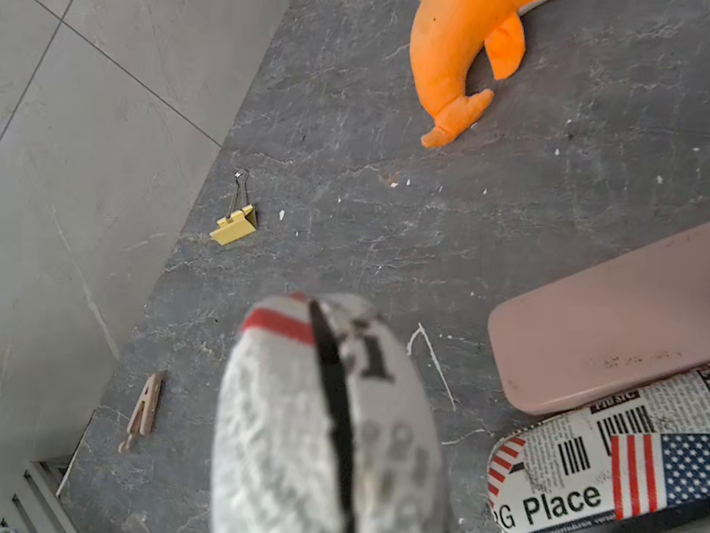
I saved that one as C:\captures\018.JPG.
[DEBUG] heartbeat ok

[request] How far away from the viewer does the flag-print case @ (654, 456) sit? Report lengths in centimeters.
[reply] 24.2 centimeters
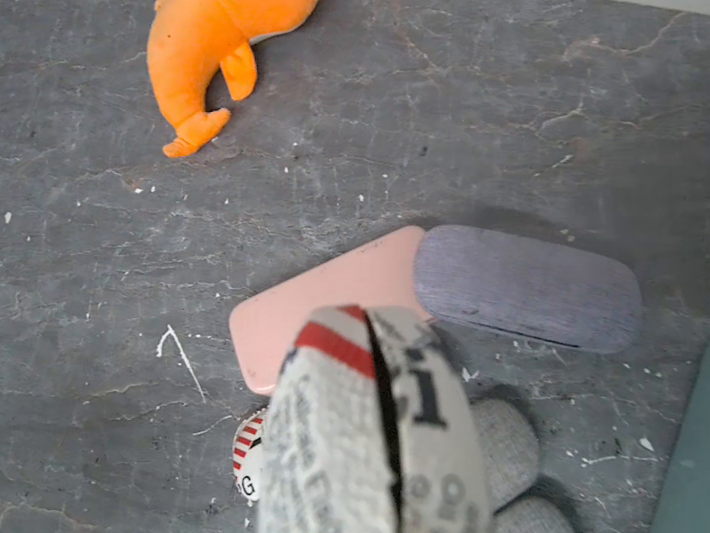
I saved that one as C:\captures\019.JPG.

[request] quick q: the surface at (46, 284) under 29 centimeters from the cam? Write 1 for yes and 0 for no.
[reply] 0
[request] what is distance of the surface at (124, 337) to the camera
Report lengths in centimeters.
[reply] 41.3 centimeters
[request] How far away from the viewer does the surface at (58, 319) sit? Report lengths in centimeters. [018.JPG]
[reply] 58.9 centimeters
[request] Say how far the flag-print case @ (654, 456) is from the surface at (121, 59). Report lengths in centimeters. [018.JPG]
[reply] 61.4 centimeters
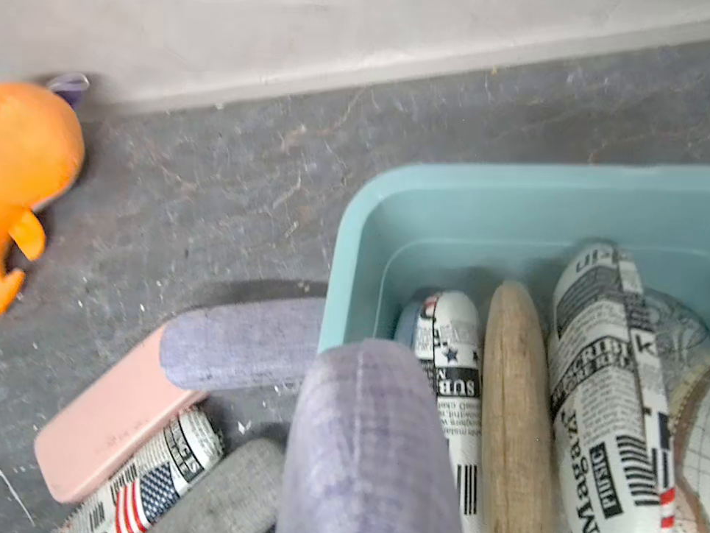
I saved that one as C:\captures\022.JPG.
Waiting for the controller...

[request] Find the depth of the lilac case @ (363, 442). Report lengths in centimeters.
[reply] 7.5 centimeters
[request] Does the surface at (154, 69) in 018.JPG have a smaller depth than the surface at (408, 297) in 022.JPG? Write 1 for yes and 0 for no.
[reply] 0
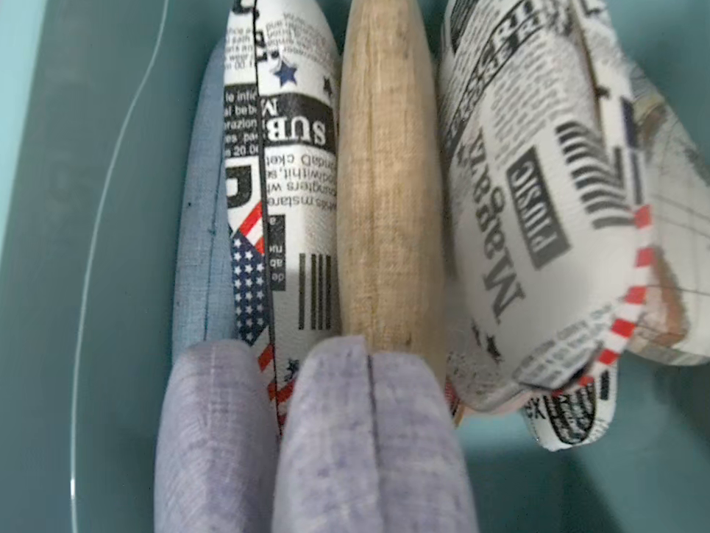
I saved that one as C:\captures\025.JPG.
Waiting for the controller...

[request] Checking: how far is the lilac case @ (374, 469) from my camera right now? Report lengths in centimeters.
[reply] 7.1 centimeters
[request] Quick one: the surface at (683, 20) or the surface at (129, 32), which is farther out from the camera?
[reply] the surface at (683, 20)
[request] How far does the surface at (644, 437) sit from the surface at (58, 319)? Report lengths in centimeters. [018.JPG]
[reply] 60.3 centimeters
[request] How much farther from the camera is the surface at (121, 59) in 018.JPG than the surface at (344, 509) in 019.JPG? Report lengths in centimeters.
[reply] 52.0 centimeters
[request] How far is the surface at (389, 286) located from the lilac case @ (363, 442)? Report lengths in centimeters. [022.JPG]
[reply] 22.9 centimeters
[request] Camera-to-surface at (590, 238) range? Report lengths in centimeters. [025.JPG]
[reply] 9.8 centimeters
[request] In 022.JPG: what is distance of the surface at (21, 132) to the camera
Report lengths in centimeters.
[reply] 50.4 centimeters
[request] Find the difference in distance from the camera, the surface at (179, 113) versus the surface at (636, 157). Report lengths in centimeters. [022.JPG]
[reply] 14.7 centimeters
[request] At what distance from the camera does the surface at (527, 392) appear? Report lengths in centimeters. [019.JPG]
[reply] 34.4 centimeters
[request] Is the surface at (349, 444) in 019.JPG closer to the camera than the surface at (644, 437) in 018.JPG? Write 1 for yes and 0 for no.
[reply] 1
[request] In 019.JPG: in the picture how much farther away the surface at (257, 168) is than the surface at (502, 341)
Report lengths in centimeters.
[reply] 8.4 centimeters
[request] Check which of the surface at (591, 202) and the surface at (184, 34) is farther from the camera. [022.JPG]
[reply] the surface at (184, 34)
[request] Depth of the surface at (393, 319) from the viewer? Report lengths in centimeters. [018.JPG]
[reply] 39.9 centimeters
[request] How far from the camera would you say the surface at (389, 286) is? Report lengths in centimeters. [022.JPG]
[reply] 30.3 centimeters
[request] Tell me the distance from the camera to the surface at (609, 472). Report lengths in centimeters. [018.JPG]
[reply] 25.0 centimeters
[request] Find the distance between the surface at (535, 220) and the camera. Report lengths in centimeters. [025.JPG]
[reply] 10.8 centimeters
